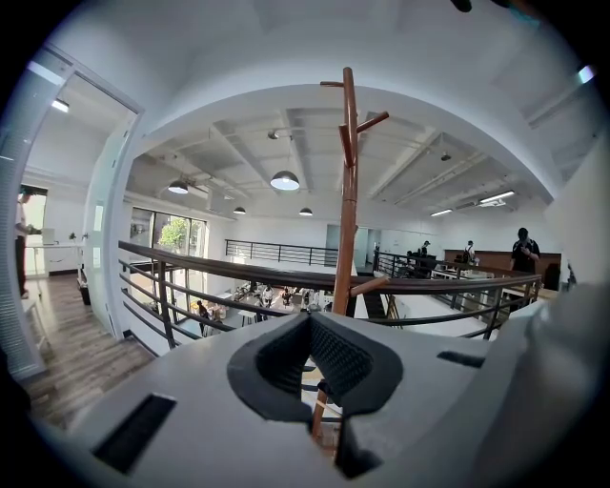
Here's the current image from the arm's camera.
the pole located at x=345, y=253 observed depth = 0.29 m
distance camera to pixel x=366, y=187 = 5.91 m
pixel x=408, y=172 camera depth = 3.99 m
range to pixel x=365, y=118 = 2.34 m
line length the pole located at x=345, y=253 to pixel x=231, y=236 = 8.29 m
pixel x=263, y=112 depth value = 2.35 m
